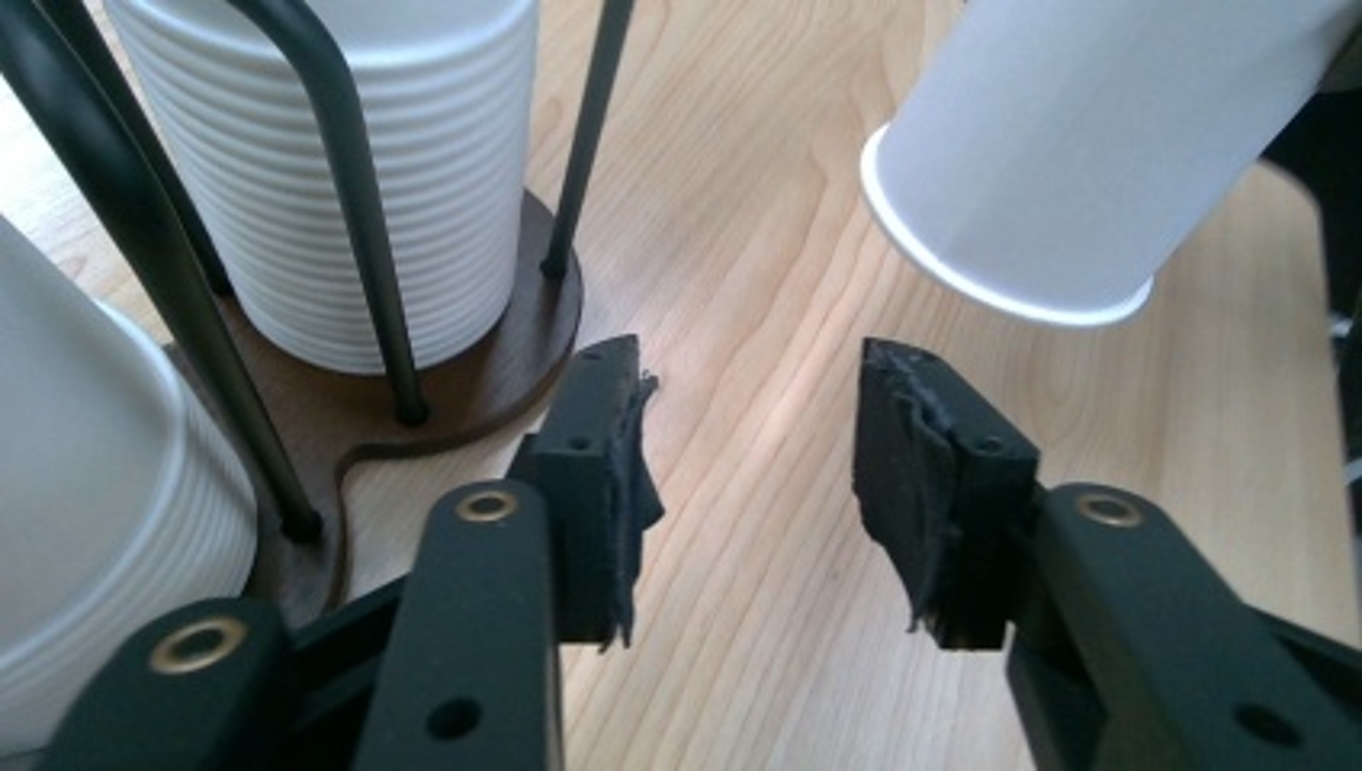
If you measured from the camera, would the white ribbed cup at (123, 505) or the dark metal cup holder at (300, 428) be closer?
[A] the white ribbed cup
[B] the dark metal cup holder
A
